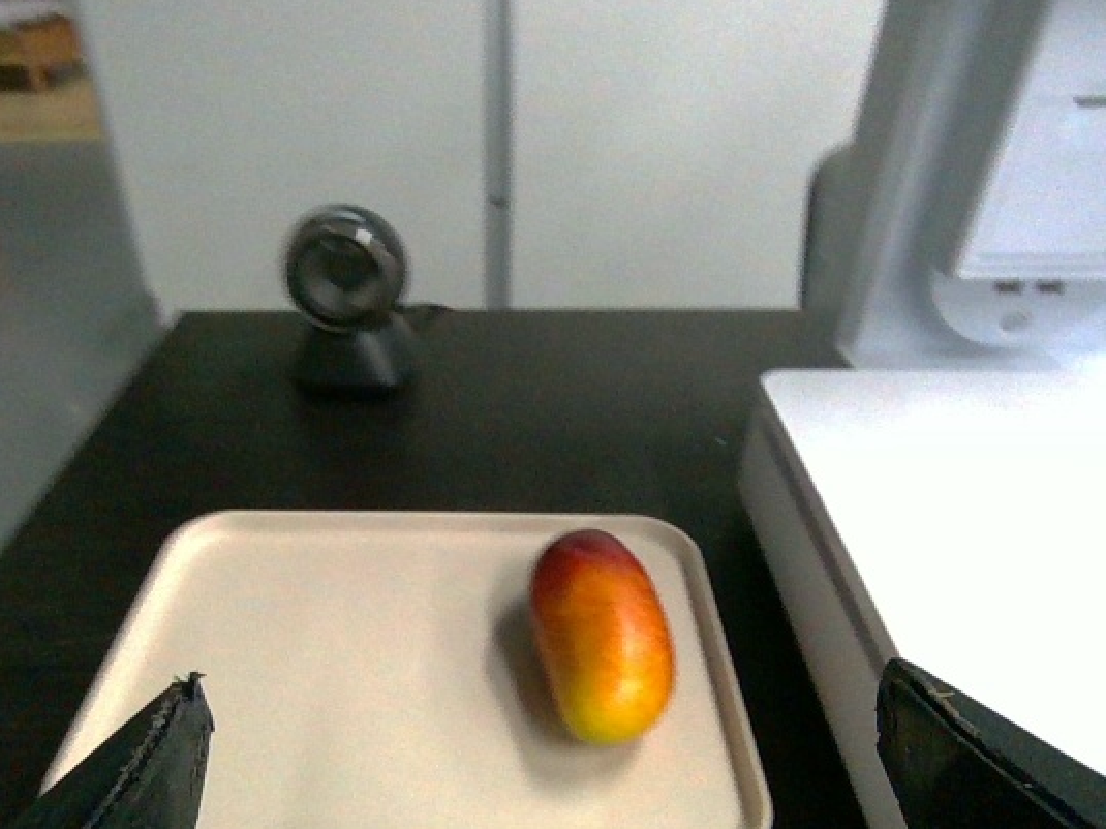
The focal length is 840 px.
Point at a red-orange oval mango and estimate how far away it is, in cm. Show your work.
Position in the image: (602, 633)
Edges: (541, 656), (665, 616)
Span in pixels = √((665 − 541)² + (656 − 616)²) = 130 px
Real span ≈ 5.8 cm
Depth = focal length × real span / span in pixels = 840 × 5.8 / 130 = 37.5 cm
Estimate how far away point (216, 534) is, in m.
0.50
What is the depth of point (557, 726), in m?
0.38
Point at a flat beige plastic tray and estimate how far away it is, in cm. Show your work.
Position in the image: (300, 693)
Edges: (95, 676), (742, 701)
Span in pixels = √((742 − 95)² + (701 − 676)²) = 647 px
Real span ≈ 30.4 cm
Depth = focal length × real span / span in pixels = 840 × 30.4 / 647 = 39.5 cm
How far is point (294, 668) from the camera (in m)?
0.42
